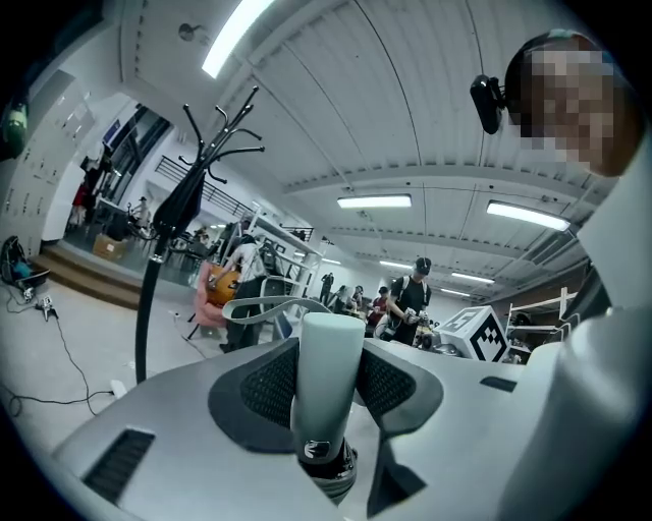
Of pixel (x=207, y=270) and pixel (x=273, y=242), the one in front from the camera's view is pixel (x=207, y=270).
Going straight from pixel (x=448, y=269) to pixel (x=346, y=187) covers 3.97 metres.
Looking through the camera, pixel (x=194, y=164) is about 0.41 metres away.
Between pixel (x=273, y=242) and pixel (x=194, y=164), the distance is 2.48 metres.
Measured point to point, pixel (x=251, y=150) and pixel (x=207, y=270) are 1.89 metres apart.
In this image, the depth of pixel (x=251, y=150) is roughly 0.48 metres.
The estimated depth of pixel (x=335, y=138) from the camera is 1.67 metres.
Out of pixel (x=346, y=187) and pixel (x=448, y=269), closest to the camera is pixel (x=346, y=187).
